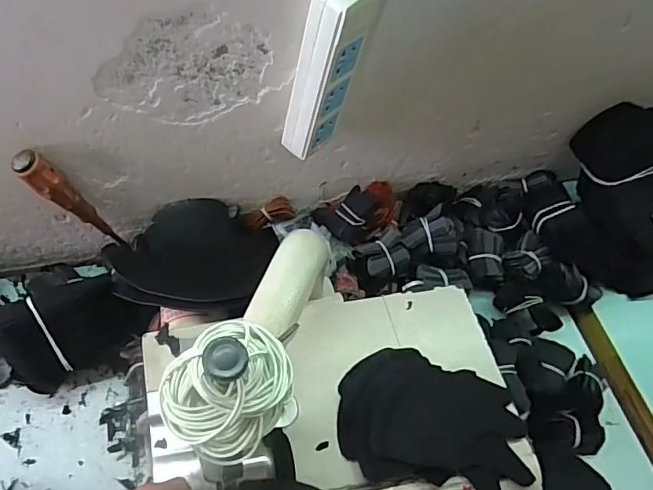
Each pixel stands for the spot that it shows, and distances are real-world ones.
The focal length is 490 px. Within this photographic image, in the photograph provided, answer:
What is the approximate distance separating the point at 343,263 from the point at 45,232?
38.1cm

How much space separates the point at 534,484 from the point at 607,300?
0.381m

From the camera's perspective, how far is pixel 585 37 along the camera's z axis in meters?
0.589

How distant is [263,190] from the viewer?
64.3 centimetres

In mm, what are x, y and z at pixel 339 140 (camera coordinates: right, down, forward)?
(10, -118, 591)

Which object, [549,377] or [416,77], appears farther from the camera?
[549,377]

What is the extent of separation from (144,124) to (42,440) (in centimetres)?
37.7

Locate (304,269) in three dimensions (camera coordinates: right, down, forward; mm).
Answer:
(-20, 21, 401)

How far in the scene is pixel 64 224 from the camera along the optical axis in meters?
0.576

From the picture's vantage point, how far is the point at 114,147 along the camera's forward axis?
1.637 feet

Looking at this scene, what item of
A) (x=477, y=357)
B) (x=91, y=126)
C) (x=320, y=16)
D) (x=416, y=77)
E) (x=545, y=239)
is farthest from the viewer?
(x=545, y=239)

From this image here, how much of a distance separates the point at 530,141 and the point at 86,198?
0.581 meters

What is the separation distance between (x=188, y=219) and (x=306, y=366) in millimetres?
248

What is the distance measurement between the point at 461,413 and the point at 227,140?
0.362 m

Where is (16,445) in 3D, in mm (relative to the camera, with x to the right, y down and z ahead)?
(-355, 230, 504)

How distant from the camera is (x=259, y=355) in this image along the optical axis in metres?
0.260

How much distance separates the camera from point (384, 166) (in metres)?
0.673

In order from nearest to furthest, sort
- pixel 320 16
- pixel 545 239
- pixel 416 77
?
1. pixel 320 16
2. pixel 416 77
3. pixel 545 239

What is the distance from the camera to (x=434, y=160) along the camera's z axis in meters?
0.697

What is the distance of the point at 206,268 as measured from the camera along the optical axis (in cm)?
59.2

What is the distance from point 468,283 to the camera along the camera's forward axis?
683 mm

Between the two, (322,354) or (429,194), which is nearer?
(322,354)

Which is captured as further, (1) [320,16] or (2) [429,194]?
(2) [429,194]
